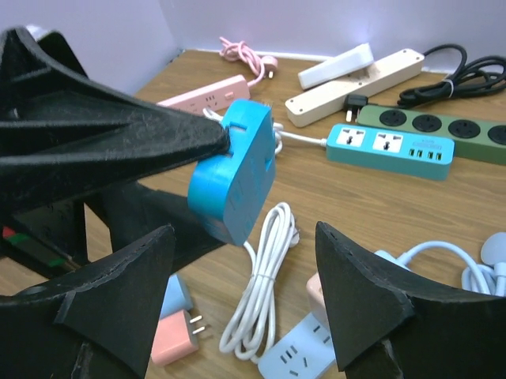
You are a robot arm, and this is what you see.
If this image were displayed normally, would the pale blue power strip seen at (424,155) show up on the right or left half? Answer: right
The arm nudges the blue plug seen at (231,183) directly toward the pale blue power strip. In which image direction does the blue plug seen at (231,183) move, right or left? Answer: right
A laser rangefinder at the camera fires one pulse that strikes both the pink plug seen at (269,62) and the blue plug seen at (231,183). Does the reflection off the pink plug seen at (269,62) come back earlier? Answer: no
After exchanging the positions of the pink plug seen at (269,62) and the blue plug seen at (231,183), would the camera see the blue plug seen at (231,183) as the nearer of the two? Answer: no
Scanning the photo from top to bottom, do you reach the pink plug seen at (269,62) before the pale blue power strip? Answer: yes
